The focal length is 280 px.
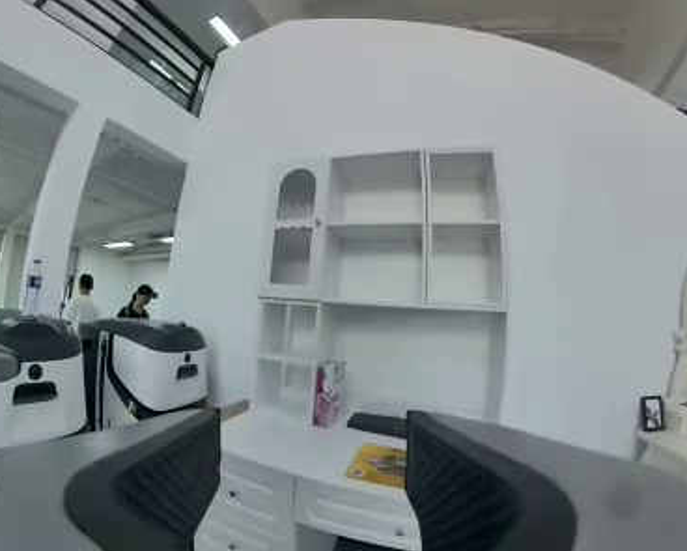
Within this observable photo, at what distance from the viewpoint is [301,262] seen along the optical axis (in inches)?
45.47

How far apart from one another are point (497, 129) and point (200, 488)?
1.628 meters

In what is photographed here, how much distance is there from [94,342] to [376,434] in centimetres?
142.5

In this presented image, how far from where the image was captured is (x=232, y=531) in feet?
2.277

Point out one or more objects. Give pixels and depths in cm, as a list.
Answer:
- desk [279, 447]: 82.1 cm

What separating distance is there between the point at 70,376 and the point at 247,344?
91.6 cm

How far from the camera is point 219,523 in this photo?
0.712 metres

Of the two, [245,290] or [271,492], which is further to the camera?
[245,290]

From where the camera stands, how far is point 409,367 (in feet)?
4.069

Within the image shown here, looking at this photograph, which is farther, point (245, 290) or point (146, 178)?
point (146, 178)

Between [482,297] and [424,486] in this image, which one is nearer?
[424,486]

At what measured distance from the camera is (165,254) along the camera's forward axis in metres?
4.544

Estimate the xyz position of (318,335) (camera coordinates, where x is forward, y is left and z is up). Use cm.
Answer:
(109.0, 9.8, -23.6)

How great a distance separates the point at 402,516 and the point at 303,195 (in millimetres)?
1191

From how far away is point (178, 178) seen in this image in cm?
247.9

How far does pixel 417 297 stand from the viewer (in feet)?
4.095

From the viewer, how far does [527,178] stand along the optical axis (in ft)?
3.803

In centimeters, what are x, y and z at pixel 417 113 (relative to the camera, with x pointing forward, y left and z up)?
(139.5, -40.9, 87.4)
